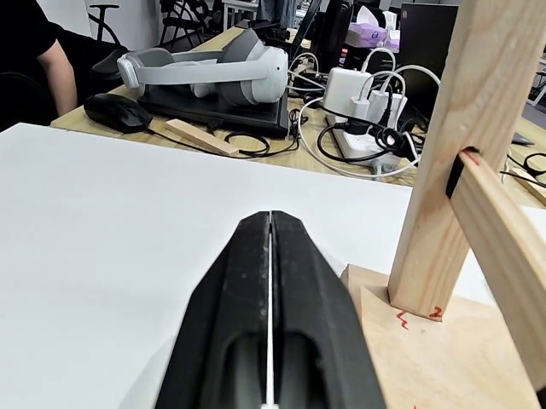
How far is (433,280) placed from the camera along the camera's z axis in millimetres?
166

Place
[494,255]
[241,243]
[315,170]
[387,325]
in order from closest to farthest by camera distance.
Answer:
[241,243]
[494,255]
[387,325]
[315,170]

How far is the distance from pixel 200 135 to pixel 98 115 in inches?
6.47

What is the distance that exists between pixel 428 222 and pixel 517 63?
84 millimetres

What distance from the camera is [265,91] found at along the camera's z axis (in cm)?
45.6

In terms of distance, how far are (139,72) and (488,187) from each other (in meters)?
0.503

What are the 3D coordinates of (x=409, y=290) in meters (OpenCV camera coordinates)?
(0.092, 0.053, 0.172)

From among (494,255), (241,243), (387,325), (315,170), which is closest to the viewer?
(241,243)

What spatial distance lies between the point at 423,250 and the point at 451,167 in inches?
2.05

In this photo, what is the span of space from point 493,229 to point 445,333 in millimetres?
103

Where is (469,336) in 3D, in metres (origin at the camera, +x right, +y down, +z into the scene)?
(0.131, 0.084, 0.171)

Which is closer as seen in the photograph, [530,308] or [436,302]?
[530,308]

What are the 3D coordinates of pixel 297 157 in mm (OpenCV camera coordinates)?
(44, -92, 441)

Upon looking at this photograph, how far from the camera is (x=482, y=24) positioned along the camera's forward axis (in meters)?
0.111

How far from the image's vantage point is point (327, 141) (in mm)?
503

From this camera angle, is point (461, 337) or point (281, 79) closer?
point (461, 337)

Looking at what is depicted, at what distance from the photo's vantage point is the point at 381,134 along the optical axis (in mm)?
422

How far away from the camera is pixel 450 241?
154 mm

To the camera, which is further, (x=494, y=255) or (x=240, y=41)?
(x=240, y=41)

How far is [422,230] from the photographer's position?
0.506 ft

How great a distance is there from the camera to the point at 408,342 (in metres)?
0.162

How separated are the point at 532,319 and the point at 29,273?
0.300m

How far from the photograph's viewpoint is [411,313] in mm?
179
